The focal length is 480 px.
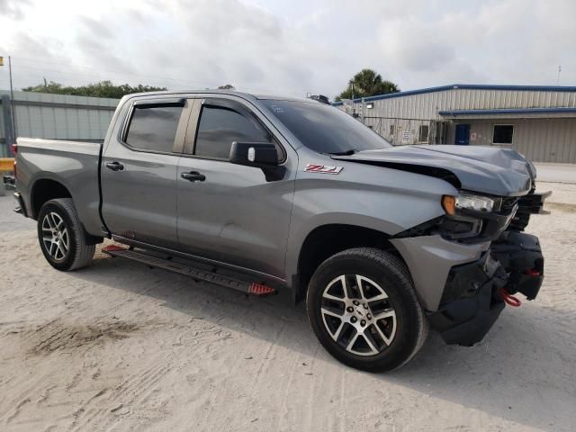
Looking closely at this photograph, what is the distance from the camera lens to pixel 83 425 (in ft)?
8.75

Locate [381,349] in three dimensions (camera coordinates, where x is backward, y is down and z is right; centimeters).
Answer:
(-318, 89, 62)

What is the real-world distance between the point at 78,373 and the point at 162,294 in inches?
60.0

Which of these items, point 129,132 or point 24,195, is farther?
point 24,195

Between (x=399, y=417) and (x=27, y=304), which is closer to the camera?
(x=399, y=417)

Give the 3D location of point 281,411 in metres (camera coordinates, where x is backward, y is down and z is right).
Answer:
(-2.83, 1.16, -0.04)

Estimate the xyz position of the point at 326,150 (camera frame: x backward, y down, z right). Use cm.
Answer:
(-364, -50, 29)

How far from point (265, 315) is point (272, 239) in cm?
100

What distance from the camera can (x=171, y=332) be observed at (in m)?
3.87

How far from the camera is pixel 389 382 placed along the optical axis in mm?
3205

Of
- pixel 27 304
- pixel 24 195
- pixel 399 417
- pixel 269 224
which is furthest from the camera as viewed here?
pixel 24 195

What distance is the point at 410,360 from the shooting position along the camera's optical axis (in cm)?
349

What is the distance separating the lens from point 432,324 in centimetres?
301

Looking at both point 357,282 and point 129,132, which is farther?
point 129,132

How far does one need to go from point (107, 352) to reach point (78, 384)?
444 millimetres

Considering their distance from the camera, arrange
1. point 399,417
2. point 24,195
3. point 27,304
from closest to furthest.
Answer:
point 399,417 < point 27,304 < point 24,195

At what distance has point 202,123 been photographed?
408 cm

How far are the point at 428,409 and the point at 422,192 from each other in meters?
1.32

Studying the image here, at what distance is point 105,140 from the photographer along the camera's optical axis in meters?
4.72

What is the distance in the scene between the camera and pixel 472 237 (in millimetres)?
2947

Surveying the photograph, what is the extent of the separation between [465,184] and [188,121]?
2.41 meters

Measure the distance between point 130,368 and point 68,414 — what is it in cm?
56

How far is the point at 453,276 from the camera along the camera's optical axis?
287 cm
